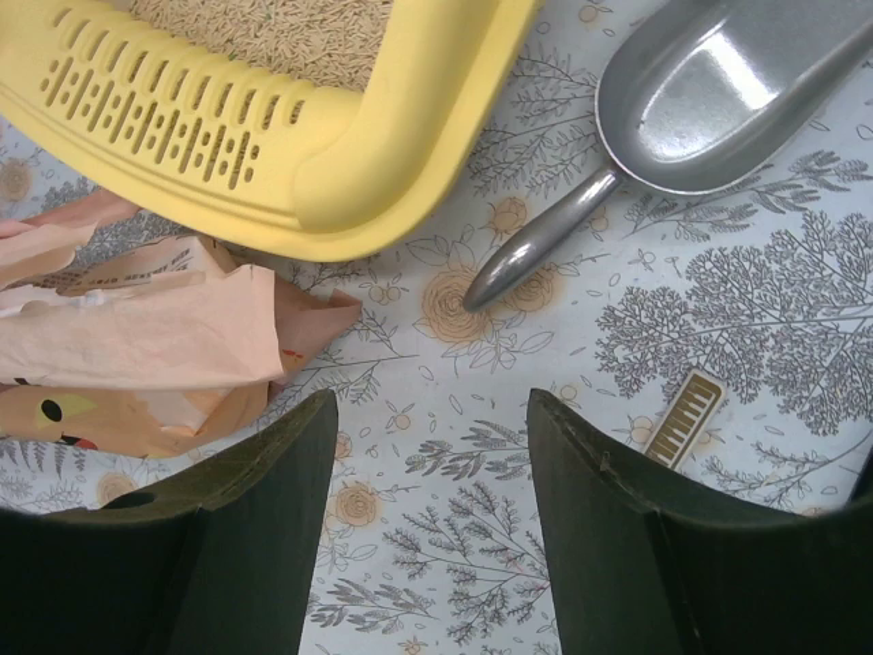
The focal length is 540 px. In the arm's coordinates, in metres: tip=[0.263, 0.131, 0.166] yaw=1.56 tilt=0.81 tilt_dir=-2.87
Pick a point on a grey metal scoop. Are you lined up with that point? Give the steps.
Grey metal scoop: at (711, 88)
Spot straight below the gripper: (513, 341)
Error right in the image ≈ 0.094 m
Error up in the image ≈ 0.127 m
Image right, in the arm's axes = (cos(yaw), sin(yaw)) = (cos(1.56), sin(1.56)) = (0.011, 1.000)
Image up, in the arm's axes = (-sin(yaw), cos(yaw)) = (-1.000, 0.011)
Move = error right × image right + error up × image up = 0.094 × (0.011, 1.000) + 0.127 × (-1.000, 0.011) = (-0.126, 0.095) m
Target = tip + move = (0.263, 0.131) + (-0.126, 0.095) = (0.137, 0.226) m
Length of the move = √((-0.126)² + 0.095²) = 0.158 m
Lined up (within 0.02 m)? 0.158 ≥ 0.02, so no
